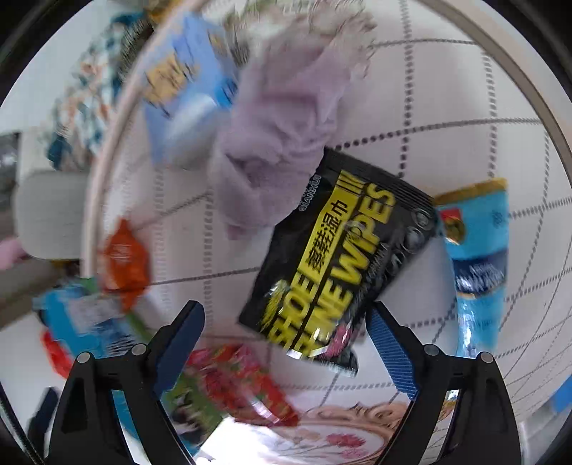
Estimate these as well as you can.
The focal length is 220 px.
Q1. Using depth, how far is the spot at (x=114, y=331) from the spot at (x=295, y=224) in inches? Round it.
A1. Around 9 inches.

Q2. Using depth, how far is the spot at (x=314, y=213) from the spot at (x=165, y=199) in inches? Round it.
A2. Around 5 inches.

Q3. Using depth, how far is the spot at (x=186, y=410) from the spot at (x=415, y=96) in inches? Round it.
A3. Around 12 inches.

